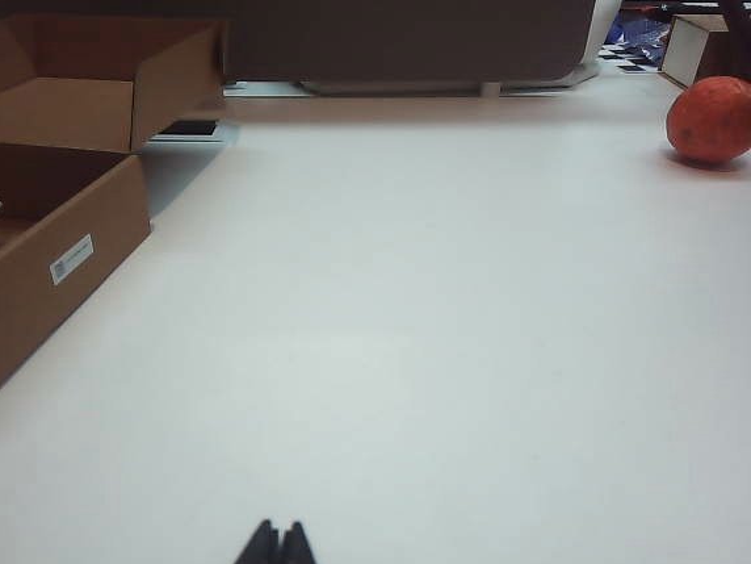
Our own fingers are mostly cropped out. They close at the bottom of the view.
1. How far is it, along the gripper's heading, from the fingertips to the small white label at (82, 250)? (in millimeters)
266
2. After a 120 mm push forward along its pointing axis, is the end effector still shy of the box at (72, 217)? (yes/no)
yes
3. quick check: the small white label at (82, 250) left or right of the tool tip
left
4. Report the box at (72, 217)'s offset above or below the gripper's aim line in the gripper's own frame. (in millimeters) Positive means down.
54
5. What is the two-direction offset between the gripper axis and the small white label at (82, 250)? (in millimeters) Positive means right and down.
[-153, 76]
